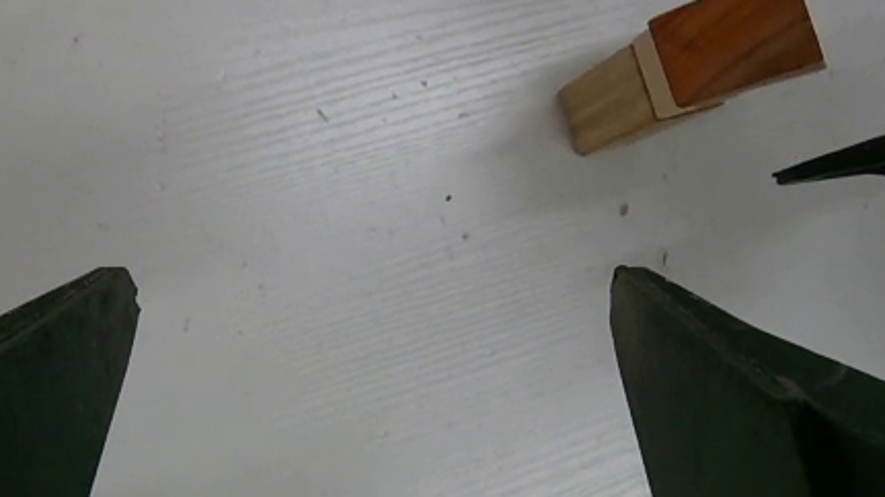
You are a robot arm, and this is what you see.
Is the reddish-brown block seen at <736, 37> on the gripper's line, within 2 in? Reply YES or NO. NO
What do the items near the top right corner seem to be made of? Wood
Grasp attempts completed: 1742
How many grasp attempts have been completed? 1742 grasp attempts have been completed.
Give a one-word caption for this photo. Blocks
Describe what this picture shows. A close view of a pale, speckled surface with wooden blocks at the upper right, a thin dark pointed object at the right edge, and dark gripper fingers at the lower corners.
